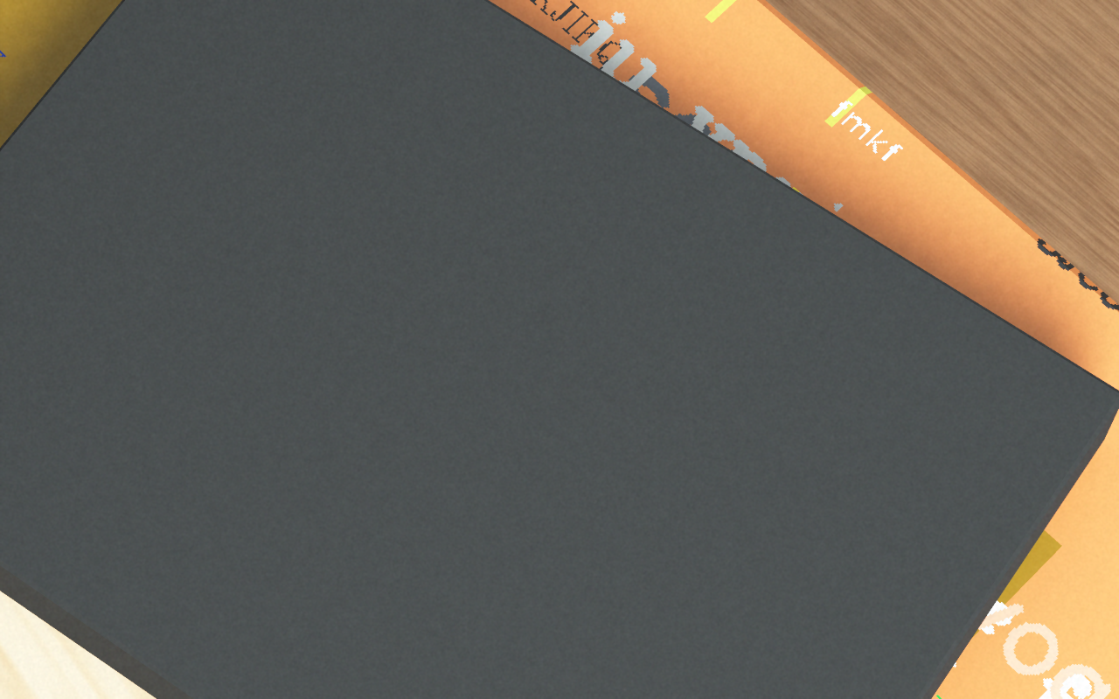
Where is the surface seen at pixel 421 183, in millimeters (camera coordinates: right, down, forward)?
(-25, -31, 601)

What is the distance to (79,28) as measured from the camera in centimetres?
64.3

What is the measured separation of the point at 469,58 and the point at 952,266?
0.332 feet

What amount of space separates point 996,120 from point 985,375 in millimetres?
853

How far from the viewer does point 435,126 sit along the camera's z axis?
605 millimetres

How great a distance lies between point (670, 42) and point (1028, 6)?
0.831m

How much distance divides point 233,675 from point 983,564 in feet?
0.437

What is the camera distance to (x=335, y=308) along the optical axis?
59.2 cm

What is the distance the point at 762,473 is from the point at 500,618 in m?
0.054

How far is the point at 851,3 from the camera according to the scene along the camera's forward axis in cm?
144.7

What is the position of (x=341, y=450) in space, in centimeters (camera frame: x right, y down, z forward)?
(-3.9, 1.8, 58.2)

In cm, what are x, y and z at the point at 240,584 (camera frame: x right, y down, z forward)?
(-5.6, 4.1, 57.3)

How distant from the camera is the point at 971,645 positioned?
59.7cm

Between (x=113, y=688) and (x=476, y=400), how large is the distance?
0.085 metres

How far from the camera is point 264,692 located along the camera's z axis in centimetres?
56.6

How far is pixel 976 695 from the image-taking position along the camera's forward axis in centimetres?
59.4

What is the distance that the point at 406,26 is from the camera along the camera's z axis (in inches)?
24.13

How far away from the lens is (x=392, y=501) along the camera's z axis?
22.78 inches
